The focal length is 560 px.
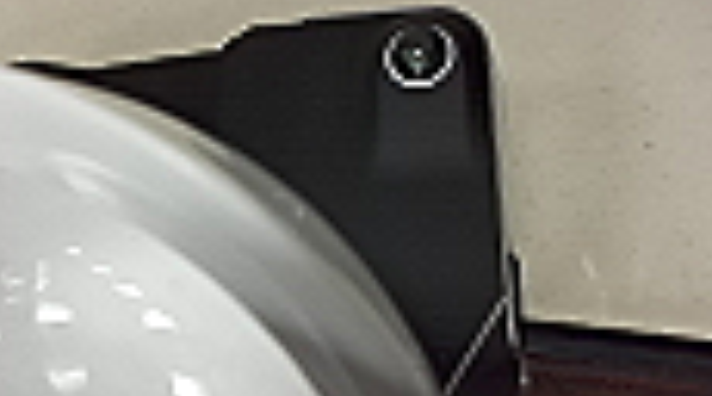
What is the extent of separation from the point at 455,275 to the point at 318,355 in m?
0.293

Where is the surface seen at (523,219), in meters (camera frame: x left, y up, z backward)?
(-0.153, -0.021, -0.542)

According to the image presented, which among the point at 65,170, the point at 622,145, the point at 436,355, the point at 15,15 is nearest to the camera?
the point at 65,170

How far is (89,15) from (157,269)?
0.811m

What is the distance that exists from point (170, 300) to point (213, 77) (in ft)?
1.429

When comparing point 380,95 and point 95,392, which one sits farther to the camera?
point 380,95

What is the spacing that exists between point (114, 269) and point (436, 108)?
1.117 feet

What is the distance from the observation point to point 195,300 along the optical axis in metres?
0.153

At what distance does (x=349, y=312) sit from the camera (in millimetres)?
134

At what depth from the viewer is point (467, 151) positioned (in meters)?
0.441

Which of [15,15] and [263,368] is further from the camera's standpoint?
[15,15]

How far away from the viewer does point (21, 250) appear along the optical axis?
15.0 centimetres

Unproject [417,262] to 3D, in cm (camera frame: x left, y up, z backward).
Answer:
(-4.4, -4.8, -41.7)

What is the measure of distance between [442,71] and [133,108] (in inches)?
13.80

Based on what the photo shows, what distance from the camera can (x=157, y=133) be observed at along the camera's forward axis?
0.131m

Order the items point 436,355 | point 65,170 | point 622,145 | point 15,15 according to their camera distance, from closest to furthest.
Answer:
1. point 65,170
2. point 436,355
3. point 622,145
4. point 15,15

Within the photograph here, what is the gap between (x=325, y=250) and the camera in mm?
144

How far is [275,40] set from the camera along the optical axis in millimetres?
494

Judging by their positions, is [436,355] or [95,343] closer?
[95,343]

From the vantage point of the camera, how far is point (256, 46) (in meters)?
0.495

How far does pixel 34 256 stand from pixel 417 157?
1.074 feet

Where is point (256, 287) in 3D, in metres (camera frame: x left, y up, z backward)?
(0.023, -0.021, -0.128)

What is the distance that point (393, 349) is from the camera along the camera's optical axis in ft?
0.448
